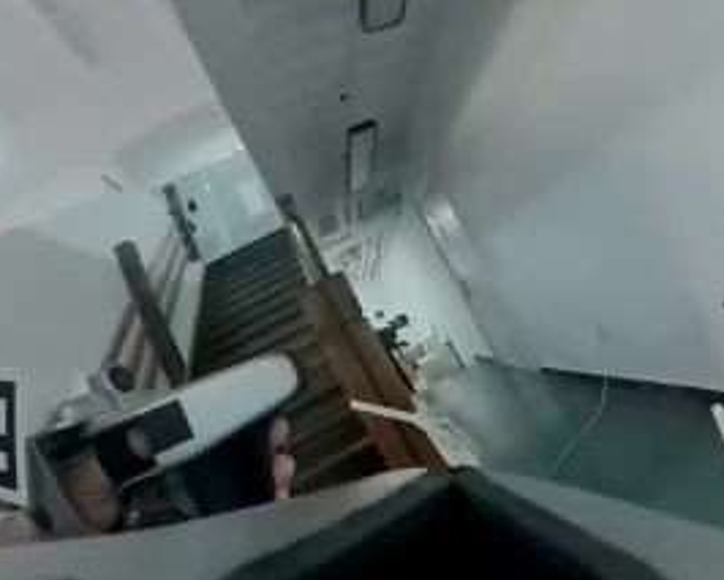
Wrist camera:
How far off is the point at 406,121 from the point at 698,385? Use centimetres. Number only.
295.2

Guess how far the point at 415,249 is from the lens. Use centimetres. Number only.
478.7

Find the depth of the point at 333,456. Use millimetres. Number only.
2179

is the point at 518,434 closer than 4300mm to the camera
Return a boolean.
true

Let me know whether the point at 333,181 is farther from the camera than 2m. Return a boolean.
true

